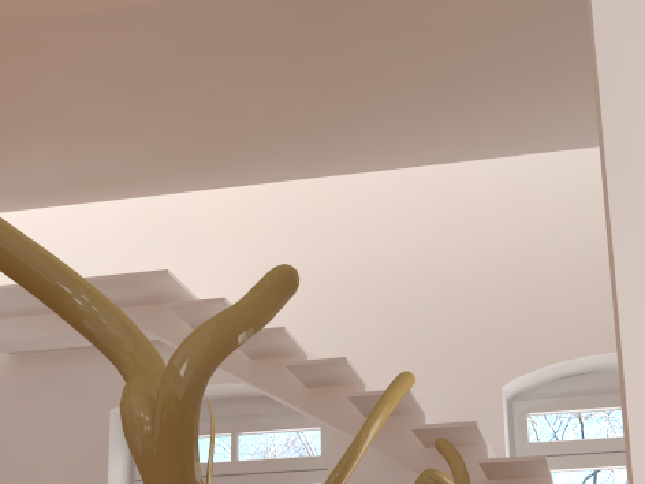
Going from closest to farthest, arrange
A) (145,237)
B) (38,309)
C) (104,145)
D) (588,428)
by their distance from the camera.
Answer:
(104,145), (38,309), (145,237), (588,428)

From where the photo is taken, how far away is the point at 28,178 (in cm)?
589

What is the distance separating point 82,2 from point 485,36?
1.67 metres

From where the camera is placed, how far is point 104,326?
38cm

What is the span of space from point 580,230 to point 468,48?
228 centimetres

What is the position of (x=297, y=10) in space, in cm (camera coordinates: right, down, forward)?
(-9, -85, 455)

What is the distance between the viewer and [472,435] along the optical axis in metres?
5.62

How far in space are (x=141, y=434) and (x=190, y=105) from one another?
4.97 meters

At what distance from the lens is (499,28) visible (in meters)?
4.68

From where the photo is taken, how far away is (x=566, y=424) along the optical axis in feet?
28.0

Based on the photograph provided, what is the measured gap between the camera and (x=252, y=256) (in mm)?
7221

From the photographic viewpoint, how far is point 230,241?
23.9ft

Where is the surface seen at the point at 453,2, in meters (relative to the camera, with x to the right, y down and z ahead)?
(0.48, -0.87, 4.51)

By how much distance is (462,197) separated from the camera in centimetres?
704

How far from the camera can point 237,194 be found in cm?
739

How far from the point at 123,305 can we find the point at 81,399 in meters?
0.94

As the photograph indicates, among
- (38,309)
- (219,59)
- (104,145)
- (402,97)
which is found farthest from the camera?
(38,309)

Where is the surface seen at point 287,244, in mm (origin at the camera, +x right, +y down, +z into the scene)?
(-205, 15, 7196)

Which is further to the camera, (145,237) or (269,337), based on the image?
(145,237)

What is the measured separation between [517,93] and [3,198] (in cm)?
262

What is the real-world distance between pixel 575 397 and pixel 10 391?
132 inches

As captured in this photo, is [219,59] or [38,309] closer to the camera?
[219,59]

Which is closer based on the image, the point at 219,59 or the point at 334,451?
the point at 219,59
